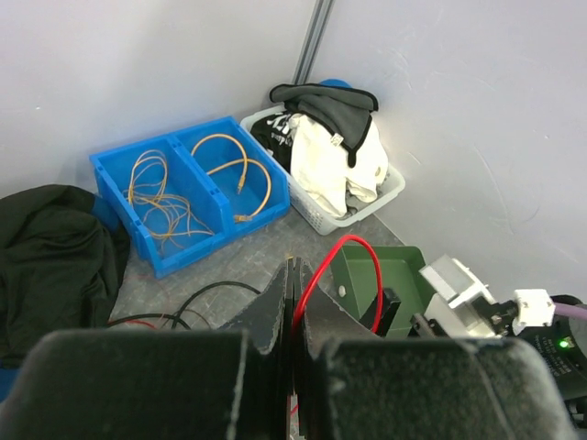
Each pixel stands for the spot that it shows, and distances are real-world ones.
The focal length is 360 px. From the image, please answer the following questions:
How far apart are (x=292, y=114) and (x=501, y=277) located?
1.931 ft

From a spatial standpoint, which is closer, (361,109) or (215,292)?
(215,292)

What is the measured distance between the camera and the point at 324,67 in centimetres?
88.2

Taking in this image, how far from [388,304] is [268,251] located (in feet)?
1.56

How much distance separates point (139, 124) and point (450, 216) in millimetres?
686

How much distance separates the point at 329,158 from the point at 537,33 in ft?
1.33

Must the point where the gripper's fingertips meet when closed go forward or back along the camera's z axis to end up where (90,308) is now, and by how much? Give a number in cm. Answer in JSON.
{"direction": "forward", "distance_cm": 34.7}

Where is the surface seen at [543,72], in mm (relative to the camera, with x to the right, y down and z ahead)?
(396, -241, 574)

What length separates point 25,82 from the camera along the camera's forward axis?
1.682 feet

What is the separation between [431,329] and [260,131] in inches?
25.17

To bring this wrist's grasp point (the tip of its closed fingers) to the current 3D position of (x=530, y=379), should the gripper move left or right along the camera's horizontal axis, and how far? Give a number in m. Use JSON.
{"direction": "right", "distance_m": 0.022}

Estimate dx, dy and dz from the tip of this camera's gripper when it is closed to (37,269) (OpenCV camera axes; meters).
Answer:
(-0.337, 0.044, 0.311)

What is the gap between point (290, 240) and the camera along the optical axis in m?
0.79

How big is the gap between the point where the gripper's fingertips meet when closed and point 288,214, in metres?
0.68

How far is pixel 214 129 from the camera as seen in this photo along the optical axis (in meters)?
0.78

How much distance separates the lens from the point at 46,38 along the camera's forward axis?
49.1 centimetres

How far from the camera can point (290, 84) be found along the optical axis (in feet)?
2.90

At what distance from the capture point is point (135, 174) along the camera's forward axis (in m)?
0.70

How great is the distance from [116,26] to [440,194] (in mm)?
691

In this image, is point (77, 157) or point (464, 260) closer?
point (77, 157)

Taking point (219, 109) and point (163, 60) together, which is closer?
point (163, 60)

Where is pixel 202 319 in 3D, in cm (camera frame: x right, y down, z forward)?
(-17.0, 17.3, 63.1)

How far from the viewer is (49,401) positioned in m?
0.03

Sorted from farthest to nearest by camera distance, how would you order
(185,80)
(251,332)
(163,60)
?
1. (185,80)
2. (163,60)
3. (251,332)

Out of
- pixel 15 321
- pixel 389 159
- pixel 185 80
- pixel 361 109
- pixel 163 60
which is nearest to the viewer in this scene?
pixel 15 321

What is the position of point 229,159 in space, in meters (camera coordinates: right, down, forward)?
(-0.157, -0.142, 0.817)

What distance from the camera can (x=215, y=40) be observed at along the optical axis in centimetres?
68.1
